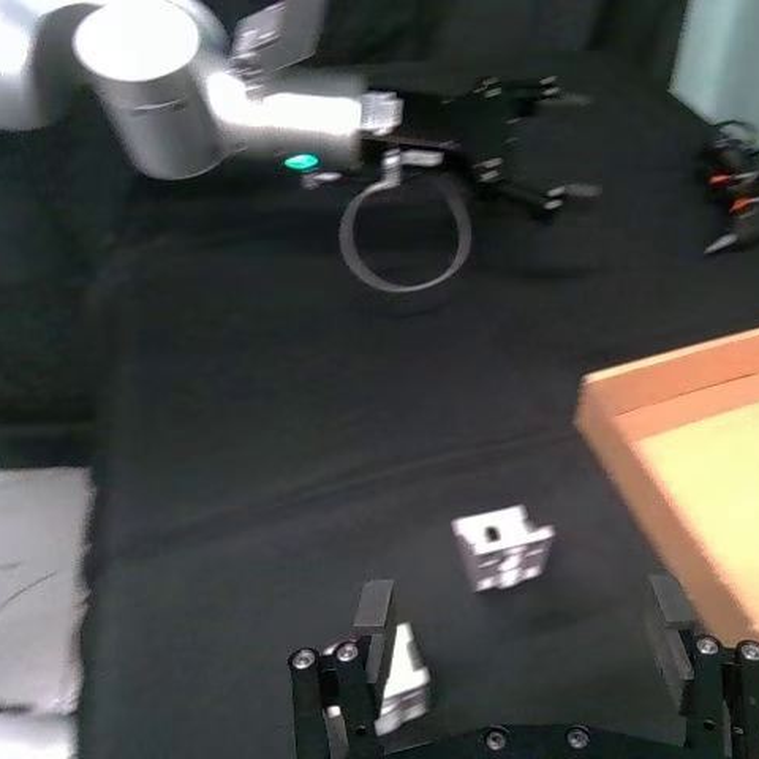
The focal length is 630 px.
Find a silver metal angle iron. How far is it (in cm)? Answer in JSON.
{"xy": [503, 547], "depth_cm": 27.6}
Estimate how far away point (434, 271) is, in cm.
47.5
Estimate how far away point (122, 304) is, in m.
0.433
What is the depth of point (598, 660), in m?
0.285
